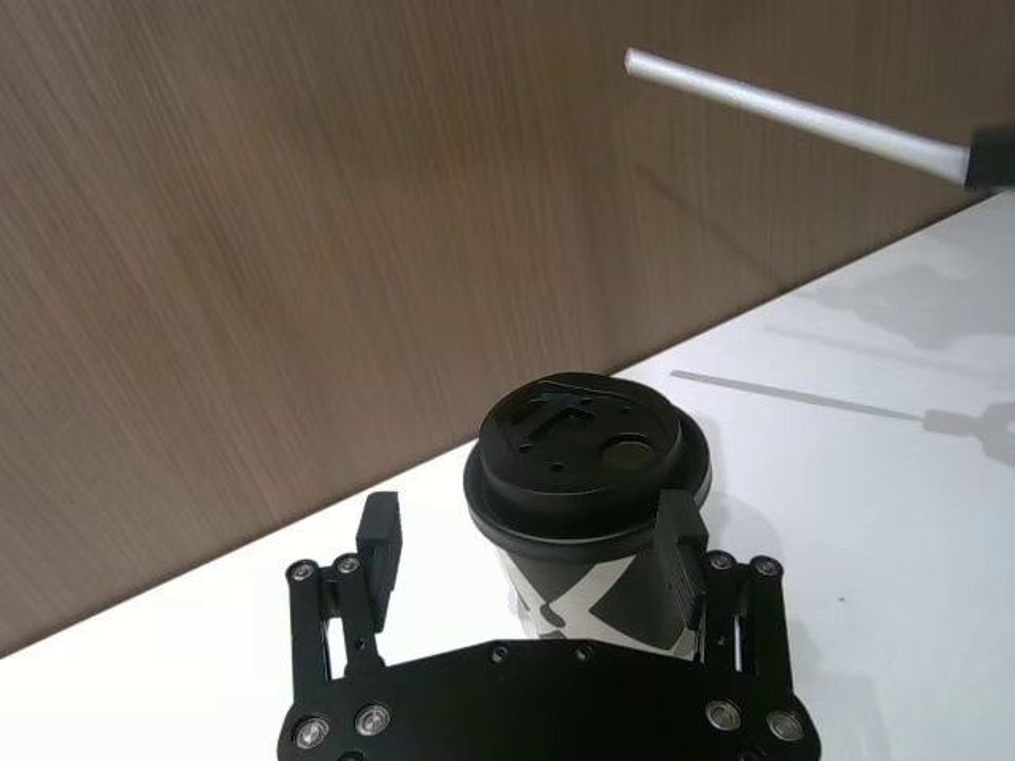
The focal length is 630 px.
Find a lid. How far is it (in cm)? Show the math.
Pixel: (568, 466)
Endpoints: (467, 467), (709, 467)
Apparent size = 709 - 467 = 242 px
Physical size ≈ 8.5 cm
Distance from the camera = focal length * physical size / apparent size = 630 * 8.5 / 242 = 22.1 cm
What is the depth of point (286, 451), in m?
0.371
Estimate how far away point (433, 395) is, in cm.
40.1
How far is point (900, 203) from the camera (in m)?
0.536
